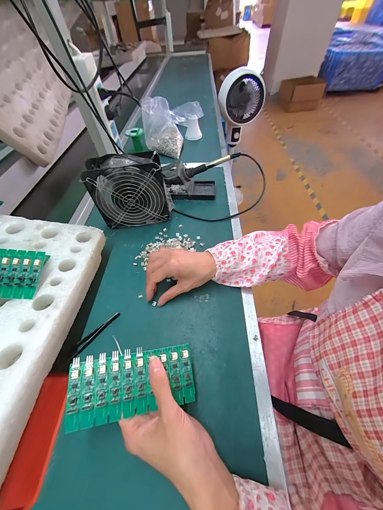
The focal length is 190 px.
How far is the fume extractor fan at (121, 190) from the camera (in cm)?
42.2
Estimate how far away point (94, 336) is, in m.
0.31
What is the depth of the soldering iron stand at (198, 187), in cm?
51.3
